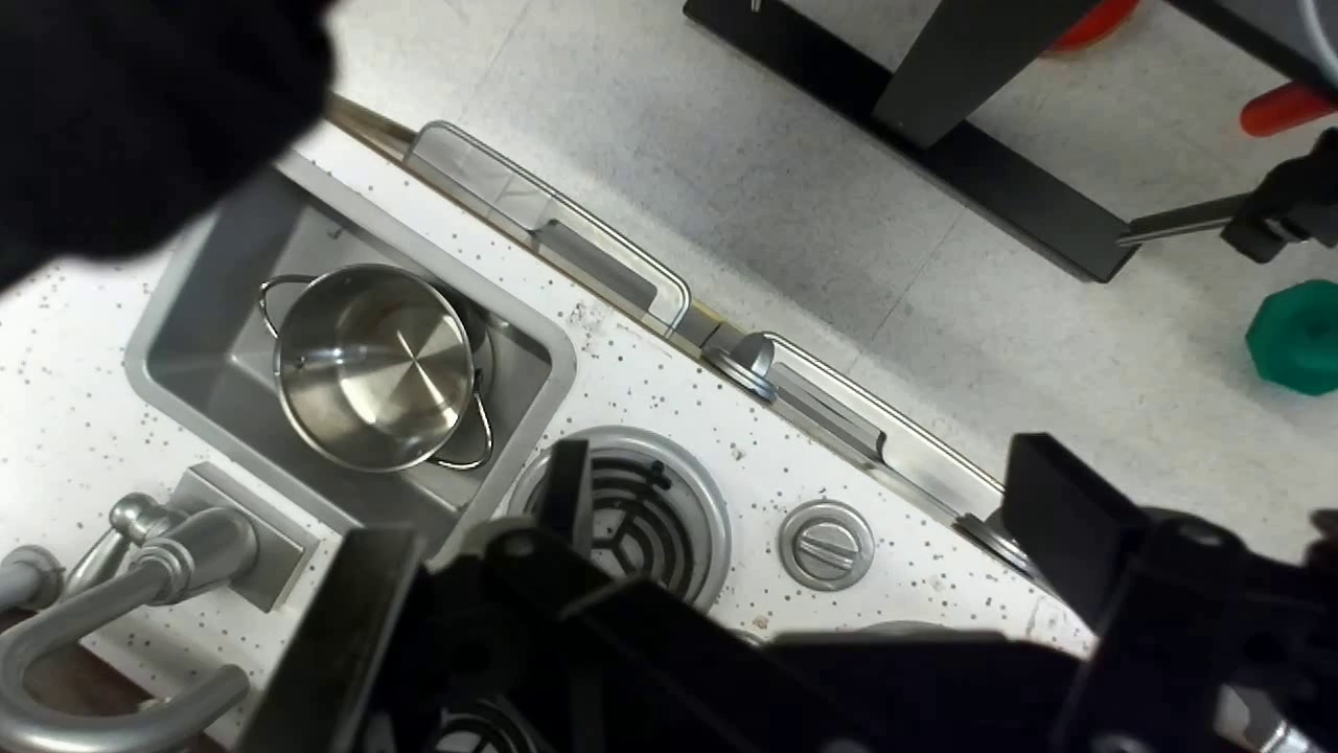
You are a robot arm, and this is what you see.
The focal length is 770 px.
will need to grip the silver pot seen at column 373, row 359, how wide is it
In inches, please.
Around 5.1 inches

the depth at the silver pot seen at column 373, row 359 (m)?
Around 0.504 meters

